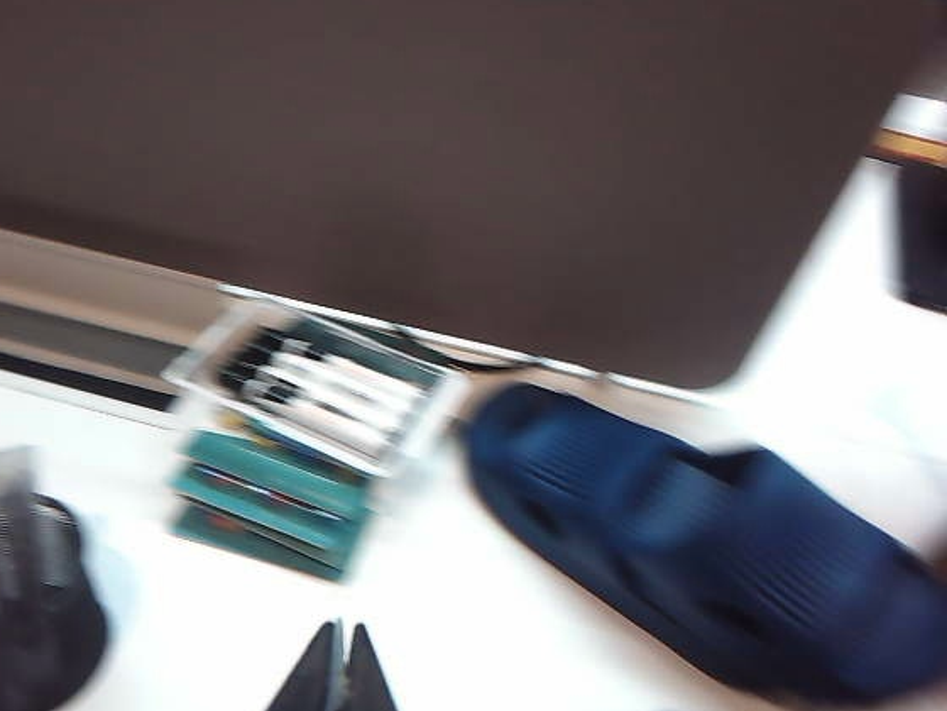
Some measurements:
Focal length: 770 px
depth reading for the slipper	43.0cm
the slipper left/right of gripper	right
